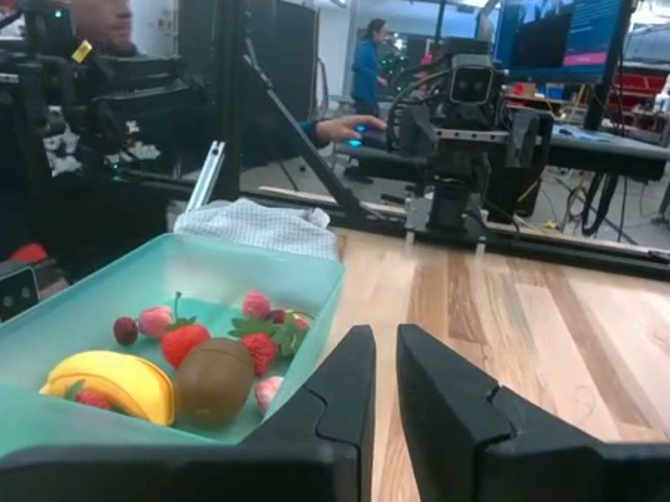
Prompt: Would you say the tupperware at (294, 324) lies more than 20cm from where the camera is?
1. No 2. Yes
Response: 2

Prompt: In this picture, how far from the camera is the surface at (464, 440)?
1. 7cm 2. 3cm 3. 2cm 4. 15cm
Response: 1

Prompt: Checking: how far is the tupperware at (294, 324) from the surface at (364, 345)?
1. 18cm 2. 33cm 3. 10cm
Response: 2

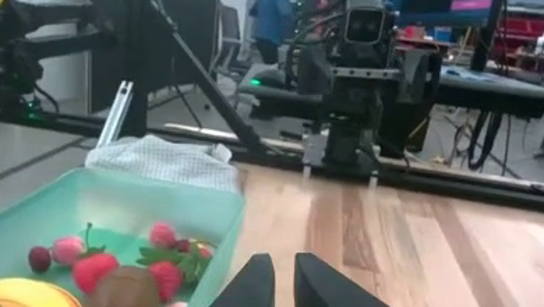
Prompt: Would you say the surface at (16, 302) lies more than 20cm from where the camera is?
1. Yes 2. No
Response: 1

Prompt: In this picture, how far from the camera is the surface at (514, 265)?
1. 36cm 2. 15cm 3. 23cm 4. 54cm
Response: 4

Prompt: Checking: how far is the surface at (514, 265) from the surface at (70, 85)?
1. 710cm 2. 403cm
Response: 2

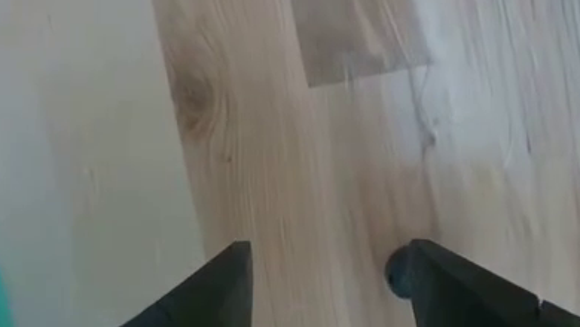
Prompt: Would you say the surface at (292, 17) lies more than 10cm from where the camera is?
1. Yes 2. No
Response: 1

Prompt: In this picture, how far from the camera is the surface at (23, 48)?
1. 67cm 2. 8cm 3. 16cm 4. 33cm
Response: 3

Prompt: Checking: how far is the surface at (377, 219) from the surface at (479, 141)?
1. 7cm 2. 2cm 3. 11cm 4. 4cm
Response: 4

